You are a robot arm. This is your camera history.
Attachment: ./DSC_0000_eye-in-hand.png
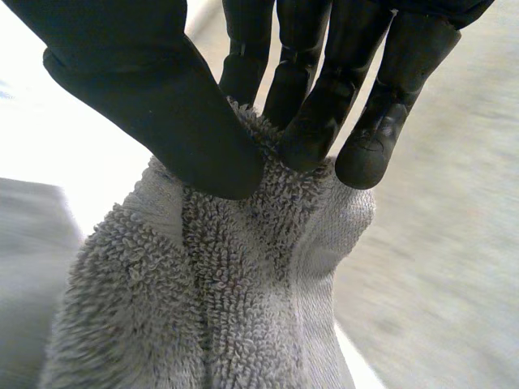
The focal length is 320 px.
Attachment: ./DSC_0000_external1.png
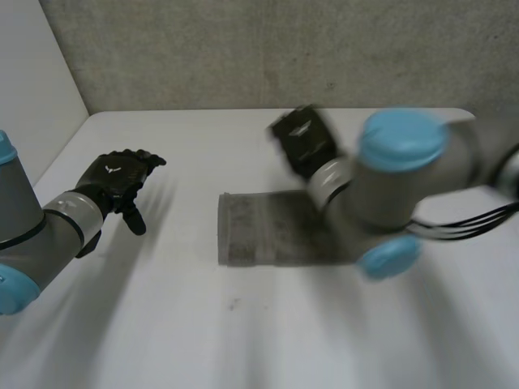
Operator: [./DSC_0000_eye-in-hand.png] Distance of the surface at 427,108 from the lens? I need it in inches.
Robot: Approx. 21.0 inches.
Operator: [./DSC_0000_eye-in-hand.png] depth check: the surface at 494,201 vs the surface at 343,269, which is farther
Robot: The surface at 343,269.
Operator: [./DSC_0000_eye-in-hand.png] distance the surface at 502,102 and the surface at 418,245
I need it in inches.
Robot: Approx. 10.1 inches.
